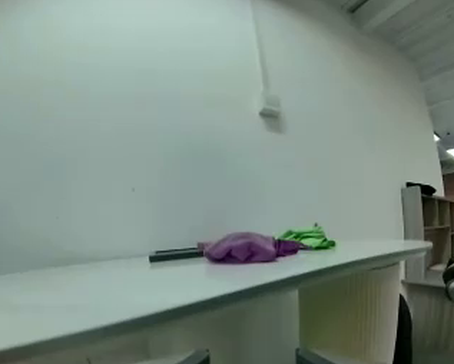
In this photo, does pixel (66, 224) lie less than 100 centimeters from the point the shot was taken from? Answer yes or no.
Yes
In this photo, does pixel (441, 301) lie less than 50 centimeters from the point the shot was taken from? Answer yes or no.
No
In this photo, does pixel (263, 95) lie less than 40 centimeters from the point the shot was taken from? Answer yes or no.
No
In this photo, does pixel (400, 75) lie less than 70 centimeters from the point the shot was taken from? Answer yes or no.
No
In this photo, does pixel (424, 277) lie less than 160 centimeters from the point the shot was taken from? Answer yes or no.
Yes
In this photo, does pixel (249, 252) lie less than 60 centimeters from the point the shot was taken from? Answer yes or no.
Yes
